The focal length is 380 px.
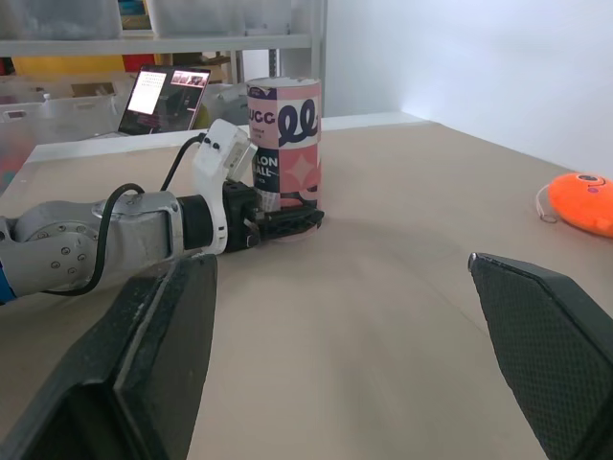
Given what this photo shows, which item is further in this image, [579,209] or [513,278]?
[579,209]

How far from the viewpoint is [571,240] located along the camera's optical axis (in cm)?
36.5

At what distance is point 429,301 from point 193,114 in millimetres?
769

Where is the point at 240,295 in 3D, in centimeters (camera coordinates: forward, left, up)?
(29.4, 5.3, -5.2)

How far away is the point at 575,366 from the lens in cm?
6.3

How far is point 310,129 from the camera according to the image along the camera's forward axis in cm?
33.2

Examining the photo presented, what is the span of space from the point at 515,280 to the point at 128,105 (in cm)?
110.9

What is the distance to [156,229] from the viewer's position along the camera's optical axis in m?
0.294

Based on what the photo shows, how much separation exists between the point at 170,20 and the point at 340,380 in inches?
41.54

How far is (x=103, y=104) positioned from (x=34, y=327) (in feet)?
3.373

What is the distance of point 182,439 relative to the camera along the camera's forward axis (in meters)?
0.068

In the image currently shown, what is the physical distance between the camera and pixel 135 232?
0.927 feet

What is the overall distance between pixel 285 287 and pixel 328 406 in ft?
0.366

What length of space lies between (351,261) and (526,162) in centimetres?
40.5

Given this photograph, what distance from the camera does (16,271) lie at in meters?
0.242

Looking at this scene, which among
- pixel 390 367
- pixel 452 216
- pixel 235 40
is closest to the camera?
pixel 390 367

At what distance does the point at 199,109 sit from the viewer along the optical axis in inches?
34.85

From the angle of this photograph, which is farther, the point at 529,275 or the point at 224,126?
the point at 224,126

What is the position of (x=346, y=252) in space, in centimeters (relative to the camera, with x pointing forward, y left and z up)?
(34.8, -3.4, -2.1)

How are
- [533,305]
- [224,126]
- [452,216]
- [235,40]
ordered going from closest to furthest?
[533,305] < [224,126] < [452,216] < [235,40]

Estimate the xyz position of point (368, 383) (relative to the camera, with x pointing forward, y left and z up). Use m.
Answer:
(0.222, -0.035, -0.092)

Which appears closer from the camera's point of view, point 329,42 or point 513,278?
point 513,278

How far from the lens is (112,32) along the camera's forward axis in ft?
3.078
